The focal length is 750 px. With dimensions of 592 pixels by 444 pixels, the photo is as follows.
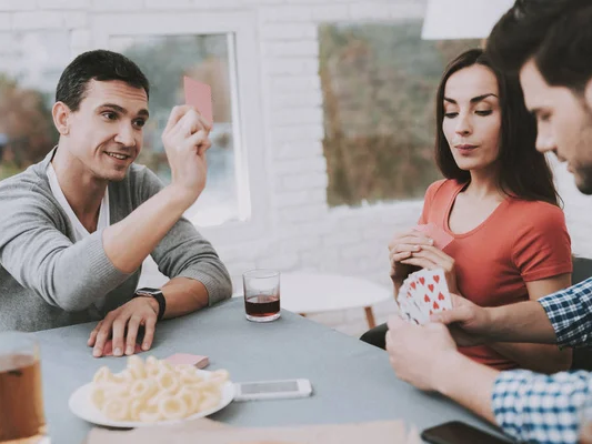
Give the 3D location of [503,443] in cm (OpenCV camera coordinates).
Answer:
(28, 30, 101)

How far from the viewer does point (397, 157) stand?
3.91 metres

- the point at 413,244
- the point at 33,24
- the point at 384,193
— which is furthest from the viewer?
the point at 384,193

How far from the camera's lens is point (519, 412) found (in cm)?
104

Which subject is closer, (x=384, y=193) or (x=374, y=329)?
(x=374, y=329)

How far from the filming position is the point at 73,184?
6.61 ft

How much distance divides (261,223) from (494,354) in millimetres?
1883

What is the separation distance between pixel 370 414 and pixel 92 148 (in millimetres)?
1180

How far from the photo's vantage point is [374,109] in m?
3.81

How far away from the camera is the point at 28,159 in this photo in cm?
315

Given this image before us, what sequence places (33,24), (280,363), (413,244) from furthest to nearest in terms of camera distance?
1. (33,24)
2. (413,244)
3. (280,363)

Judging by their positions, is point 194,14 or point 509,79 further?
point 194,14

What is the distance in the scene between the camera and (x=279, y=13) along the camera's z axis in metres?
3.39

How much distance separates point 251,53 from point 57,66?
855mm

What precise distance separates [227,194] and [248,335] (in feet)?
6.69

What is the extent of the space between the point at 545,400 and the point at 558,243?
80 centimetres

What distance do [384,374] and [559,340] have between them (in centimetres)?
46

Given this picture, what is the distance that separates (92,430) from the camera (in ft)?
3.55

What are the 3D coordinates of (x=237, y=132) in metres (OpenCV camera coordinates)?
(-0.28, -0.42, 3.54)

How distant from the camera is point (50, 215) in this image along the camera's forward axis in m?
1.83

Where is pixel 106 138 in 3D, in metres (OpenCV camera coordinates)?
(-0.51, -0.23, 2.02)

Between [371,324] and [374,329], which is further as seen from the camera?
[371,324]

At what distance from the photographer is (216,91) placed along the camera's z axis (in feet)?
11.4
